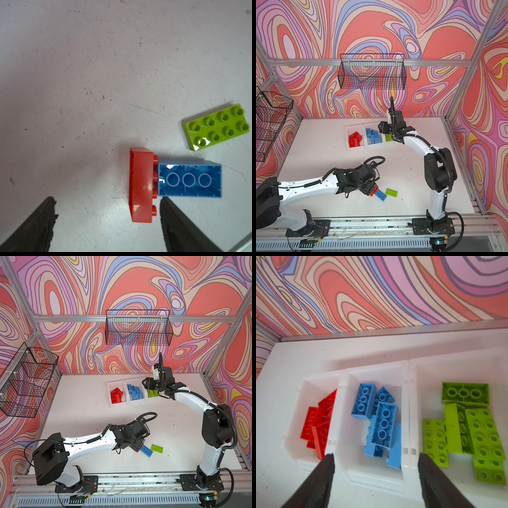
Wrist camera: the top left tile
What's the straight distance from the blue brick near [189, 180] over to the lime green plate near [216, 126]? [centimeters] They're about 6.3 centimeters apart.
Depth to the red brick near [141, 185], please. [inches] Estimated at 5.4 inches.
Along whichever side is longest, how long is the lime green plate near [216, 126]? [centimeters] It's 6.6 centimeters long.
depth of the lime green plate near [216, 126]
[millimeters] Somewhere near 157 millimeters.
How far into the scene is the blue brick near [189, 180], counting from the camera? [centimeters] Close to 14.8 centimeters.
